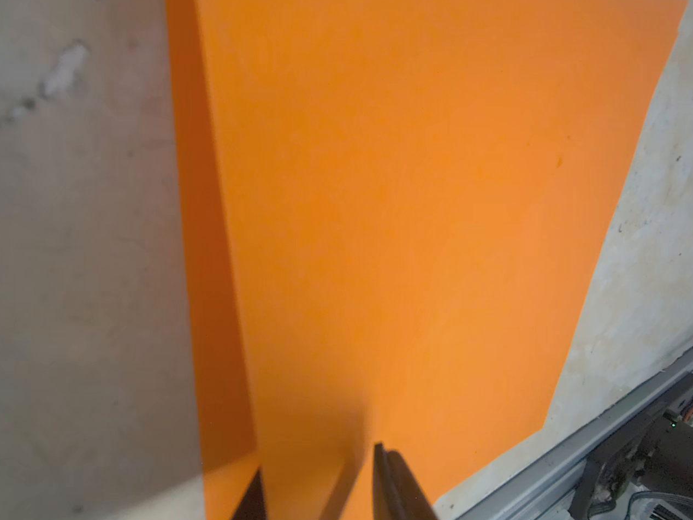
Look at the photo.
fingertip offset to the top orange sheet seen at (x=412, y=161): Right by 22 mm, up by 66 mm, forward by 27 mm.
